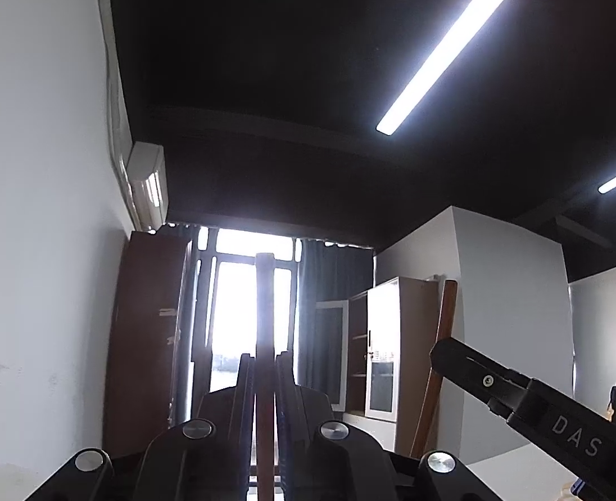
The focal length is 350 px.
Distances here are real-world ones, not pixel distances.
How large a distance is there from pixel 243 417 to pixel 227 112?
2.465 metres

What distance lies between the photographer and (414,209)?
119.29 inches

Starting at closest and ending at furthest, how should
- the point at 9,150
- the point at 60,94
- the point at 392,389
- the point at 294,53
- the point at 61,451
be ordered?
the point at 9,150 < the point at 60,94 < the point at 61,451 < the point at 294,53 < the point at 392,389

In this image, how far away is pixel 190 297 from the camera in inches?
115.68

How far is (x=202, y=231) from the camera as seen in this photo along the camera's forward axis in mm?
3333

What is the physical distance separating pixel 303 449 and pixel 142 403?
6.910 feet

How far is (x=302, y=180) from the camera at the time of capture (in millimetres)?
2862

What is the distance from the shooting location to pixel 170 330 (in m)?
1.927

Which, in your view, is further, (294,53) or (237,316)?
(237,316)

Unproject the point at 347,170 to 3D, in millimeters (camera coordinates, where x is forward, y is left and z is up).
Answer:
(2736, -323, 647)

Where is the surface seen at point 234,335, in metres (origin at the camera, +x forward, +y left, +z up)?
(3.073, 0.672, -0.785)

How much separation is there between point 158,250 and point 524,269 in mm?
2801

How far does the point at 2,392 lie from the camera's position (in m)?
0.617

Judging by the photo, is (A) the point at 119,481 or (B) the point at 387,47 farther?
(B) the point at 387,47

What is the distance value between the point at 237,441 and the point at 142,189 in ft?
7.009

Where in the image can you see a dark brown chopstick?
[265,303]

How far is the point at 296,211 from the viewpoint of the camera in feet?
10.597

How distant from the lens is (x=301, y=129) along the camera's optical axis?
2426 millimetres
